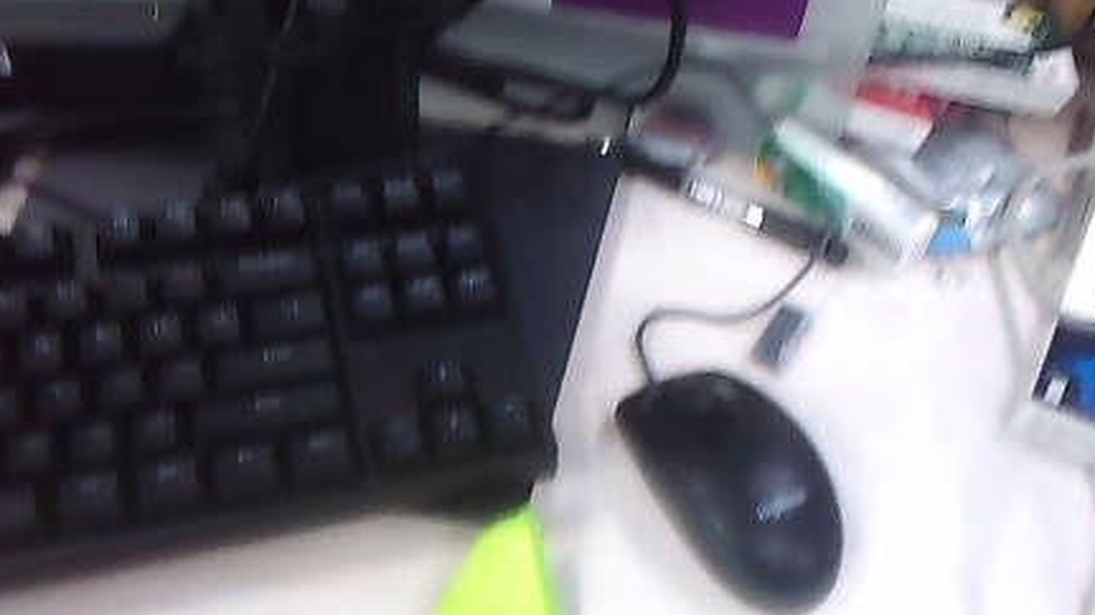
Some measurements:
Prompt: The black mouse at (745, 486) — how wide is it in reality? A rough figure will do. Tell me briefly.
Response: roughly 58 mm

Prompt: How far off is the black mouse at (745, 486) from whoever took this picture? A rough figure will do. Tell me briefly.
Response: Maybe 414 mm.

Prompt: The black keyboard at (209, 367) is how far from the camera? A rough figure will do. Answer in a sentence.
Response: The black keyboard at (209, 367) sits about 405 mm away.

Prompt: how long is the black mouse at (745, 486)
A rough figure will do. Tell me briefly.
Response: Maybe 101 mm.

